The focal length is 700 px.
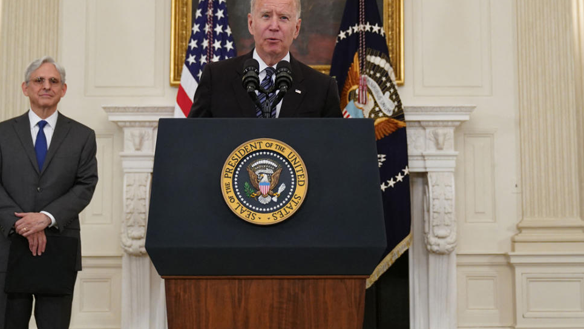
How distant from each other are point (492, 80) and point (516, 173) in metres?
0.83

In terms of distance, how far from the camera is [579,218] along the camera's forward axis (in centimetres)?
601

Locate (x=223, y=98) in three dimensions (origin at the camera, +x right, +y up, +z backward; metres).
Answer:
(-0.24, 0.23, -2.40)

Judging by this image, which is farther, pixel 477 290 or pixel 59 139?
pixel 477 290

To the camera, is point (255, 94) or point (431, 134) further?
point (431, 134)

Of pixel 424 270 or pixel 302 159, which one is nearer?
pixel 302 159

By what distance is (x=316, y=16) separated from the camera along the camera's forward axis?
615 centimetres

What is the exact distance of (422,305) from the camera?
19.7 feet

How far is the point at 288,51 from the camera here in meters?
2.47

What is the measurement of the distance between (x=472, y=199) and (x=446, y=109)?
84 cm

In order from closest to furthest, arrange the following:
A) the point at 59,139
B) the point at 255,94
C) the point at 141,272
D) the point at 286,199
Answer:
the point at 286,199
the point at 255,94
the point at 59,139
the point at 141,272

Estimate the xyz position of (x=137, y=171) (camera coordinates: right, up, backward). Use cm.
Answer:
(-129, -6, -577)

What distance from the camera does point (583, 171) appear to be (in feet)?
20.7

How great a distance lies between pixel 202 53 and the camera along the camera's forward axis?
5.80 metres

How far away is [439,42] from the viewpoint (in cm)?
618

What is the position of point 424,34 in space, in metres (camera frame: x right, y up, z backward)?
(1.17, 1.15, -6.18)

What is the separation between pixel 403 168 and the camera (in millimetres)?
5754

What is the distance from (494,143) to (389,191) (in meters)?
1.12

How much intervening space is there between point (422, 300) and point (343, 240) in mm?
4500

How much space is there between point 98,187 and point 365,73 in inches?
97.6

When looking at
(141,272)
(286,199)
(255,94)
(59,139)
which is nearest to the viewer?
(286,199)

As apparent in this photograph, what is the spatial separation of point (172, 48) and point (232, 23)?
0.57 meters

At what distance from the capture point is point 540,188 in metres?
6.04
